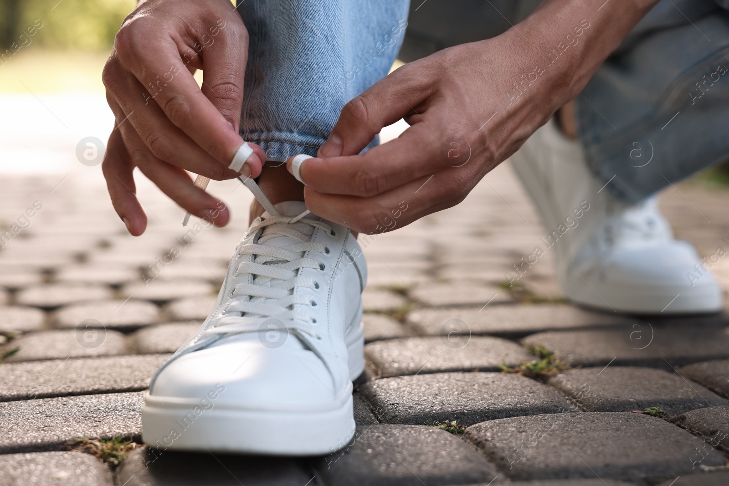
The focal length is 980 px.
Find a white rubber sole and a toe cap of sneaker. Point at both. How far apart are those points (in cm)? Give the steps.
White rubber sole: pixel (257, 423), depth ≈ 49.9 cm
Toe cap of sneaker: pixel (248, 377), depth ≈ 51.2 cm
Offset across the image ≈ 2.2 cm
Depth offset = 51.2 − 49.9 = 1.3 cm
Straight-line distance = √(offset across the image² + depth offset²) = √(2.2² + 1.3²) = 2.6 cm
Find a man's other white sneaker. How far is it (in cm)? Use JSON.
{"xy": [270, 345], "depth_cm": 54.2}
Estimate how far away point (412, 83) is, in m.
0.545
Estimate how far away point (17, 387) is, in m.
0.623
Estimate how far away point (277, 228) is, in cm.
61.6
